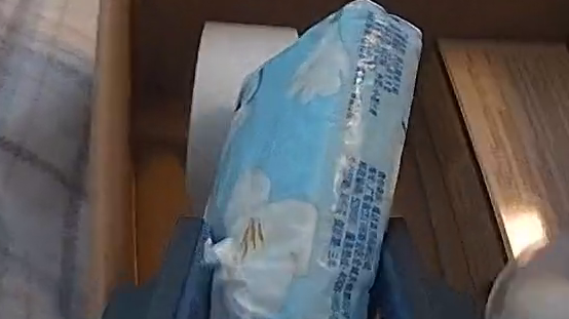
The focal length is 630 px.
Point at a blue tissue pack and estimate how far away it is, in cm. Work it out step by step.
Location: (317, 126)
Endpoints: (218, 166), (391, 199)
Apparent span = √((391 − 218)² + (199 − 166)²) = 176 px
Real span ≈ 3.4 cm
Depth = focal length × real span ÷ apparent span = 630 × 3.4 ÷ 176 = 12.2 cm
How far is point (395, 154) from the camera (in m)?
0.117
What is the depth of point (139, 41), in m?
0.237
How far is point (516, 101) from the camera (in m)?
0.257
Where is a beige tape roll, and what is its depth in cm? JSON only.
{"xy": [232, 47], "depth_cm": 18.7}
